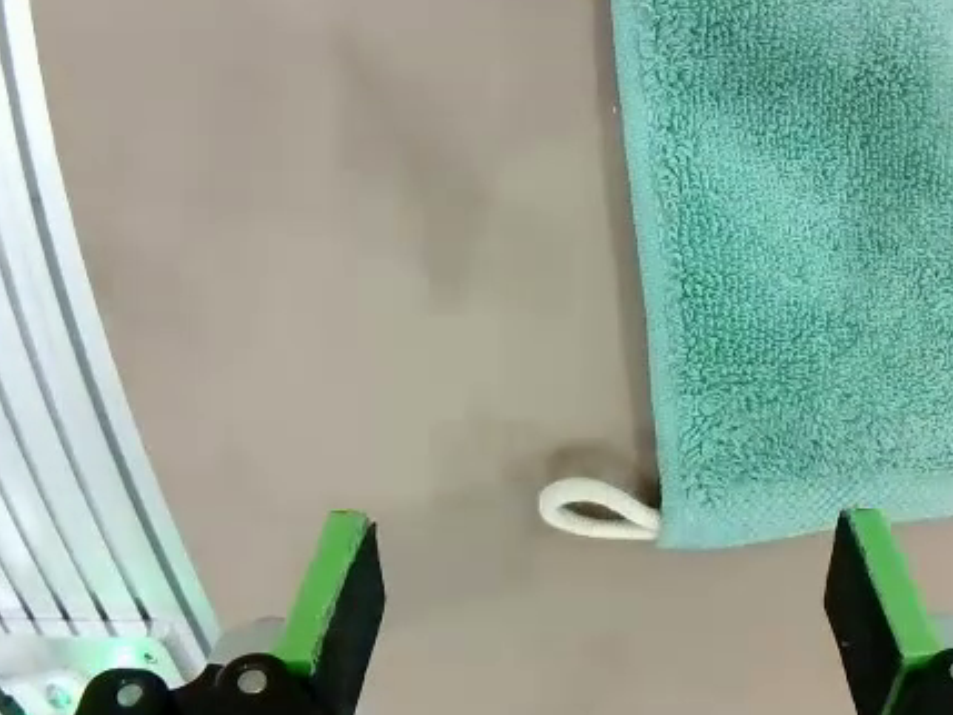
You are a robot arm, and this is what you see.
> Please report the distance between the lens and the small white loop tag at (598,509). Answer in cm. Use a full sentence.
Relative to the camera, the small white loop tag at (598,509) sits at a depth of 20.3 centimeters.
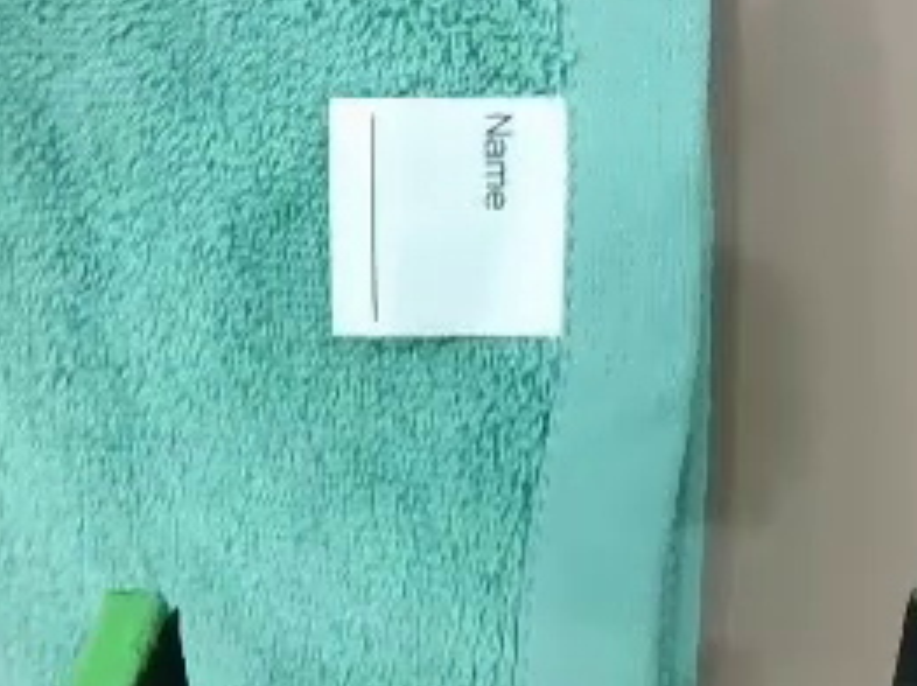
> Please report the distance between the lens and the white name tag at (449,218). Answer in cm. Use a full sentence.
Relative to the camera, the white name tag at (449,218) sits at a depth of 17.1 centimeters.
